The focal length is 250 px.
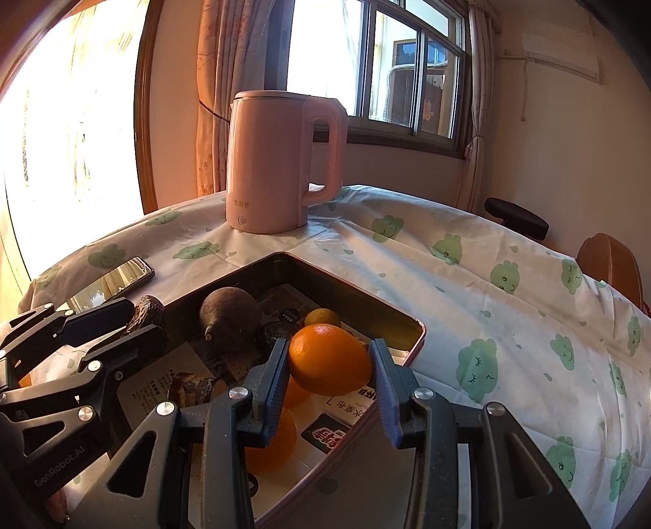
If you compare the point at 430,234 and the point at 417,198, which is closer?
the point at 430,234

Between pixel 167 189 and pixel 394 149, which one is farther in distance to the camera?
pixel 394 149

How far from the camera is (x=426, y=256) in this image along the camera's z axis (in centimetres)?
30.9

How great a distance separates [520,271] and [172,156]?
1.095 m

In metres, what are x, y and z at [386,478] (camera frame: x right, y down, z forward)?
(0.034, 0.117, 0.110)

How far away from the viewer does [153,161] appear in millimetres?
716

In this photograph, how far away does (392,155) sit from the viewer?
1.383m

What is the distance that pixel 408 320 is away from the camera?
6.58 inches

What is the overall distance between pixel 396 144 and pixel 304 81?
27.39 inches

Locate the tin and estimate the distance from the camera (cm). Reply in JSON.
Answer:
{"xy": [285, 261], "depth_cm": 22.8}

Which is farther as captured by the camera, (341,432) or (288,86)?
(288,86)

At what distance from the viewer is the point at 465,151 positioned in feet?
5.722

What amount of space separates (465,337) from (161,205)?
3.558ft

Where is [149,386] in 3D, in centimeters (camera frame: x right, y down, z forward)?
(-13.4, 8.0, 13.9)

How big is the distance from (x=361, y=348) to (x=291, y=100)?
318mm

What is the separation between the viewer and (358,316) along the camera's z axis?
0.659 feet

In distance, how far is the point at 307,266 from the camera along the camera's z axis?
213mm

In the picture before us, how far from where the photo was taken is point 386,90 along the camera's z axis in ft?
4.019
